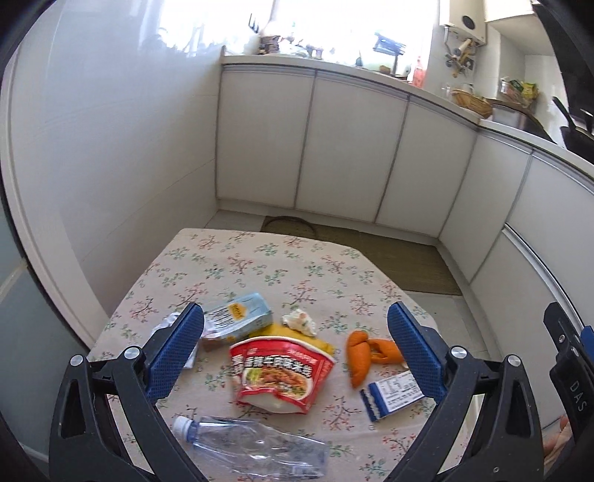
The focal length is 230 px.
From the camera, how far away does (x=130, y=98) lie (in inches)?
13.68

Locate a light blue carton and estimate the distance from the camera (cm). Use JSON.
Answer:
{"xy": [238, 321], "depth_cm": 32.1}

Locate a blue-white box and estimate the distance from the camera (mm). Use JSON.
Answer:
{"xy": [392, 395], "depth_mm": 250}

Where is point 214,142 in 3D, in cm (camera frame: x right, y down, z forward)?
(-36.9, -44.8, 91.8)

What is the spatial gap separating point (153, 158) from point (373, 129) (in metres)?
0.827

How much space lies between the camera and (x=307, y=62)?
0.698 meters

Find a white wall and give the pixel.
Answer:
(93, 167)

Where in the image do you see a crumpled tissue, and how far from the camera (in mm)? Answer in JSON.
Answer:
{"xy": [300, 322], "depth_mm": 344}

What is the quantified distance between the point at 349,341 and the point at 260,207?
35.30 inches

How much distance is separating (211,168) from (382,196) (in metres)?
0.800

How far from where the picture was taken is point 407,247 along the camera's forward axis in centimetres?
110.7

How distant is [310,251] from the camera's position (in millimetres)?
519

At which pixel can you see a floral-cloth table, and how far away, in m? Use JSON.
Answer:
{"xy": [260, 267], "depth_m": 0.449}

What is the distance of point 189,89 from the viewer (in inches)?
22.90

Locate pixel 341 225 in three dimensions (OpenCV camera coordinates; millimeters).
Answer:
(225, -85, 1141)

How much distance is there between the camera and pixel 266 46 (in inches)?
38.89

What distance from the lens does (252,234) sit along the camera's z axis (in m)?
0.533

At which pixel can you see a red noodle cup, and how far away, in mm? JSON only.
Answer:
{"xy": [280, 373], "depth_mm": 237}

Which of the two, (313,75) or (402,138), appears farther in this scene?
(402,138)

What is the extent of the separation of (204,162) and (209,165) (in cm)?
6.6

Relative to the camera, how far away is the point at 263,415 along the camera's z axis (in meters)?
0.231

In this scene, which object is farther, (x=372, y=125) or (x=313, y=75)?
(x=372, y=125)

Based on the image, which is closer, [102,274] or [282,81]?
[102,274]
